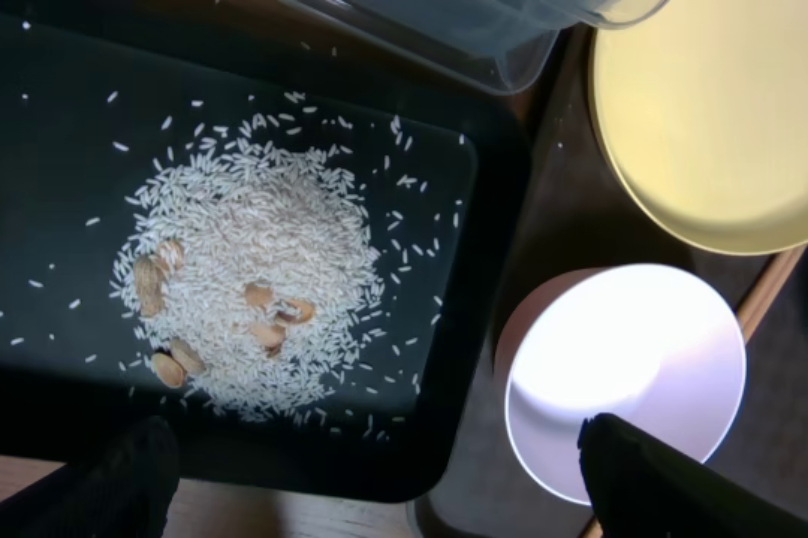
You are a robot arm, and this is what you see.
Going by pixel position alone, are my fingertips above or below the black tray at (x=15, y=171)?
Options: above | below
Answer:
below
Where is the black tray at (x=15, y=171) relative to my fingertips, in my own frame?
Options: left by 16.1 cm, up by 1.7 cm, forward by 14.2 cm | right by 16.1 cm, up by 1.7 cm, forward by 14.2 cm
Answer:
left by 16.1 cm, up by 1.7 cm, forward by 14.2 cm
